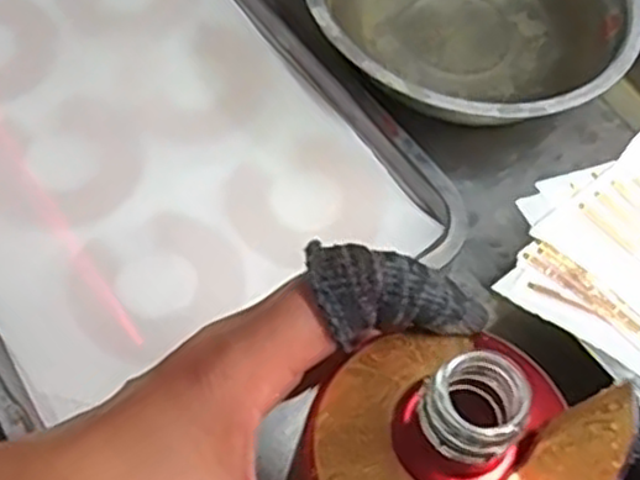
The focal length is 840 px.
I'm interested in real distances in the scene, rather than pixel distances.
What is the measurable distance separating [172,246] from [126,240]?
0.078ft

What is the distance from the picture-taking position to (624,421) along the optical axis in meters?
0.207

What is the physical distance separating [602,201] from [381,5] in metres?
0.207

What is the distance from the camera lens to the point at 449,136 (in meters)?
0.497

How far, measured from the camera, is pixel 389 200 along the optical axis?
18.17 inches

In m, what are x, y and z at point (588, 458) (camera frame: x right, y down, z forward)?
(0.069, 0.057, 0.210)

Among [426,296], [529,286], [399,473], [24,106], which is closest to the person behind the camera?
[399,473]

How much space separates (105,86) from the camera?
1.637ft

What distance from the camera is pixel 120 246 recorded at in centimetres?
44.7

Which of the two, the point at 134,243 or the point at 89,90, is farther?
the point at 89,90

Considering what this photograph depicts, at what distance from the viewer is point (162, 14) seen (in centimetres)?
52.9

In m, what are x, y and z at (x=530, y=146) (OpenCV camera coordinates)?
(0.126, -0.056, 0.499)

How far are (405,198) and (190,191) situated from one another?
0.385 feet

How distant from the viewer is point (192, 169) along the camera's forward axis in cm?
46.7

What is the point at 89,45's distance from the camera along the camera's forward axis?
0.516 m

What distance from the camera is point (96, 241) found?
44.6 cm

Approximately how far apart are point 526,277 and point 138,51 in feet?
0.899

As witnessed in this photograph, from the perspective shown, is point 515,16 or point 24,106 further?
point 515,16

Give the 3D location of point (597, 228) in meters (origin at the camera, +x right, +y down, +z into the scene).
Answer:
(0.137, -0.005, 0.407)

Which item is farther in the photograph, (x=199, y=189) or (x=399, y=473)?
(x=199, y=189)

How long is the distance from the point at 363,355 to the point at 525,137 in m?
0.301

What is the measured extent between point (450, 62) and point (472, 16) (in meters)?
0.040

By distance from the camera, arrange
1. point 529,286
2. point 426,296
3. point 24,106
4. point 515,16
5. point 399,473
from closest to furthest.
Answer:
point 399,473 < point 426,296 < point 529,286 < point 24,106 < point 515,16
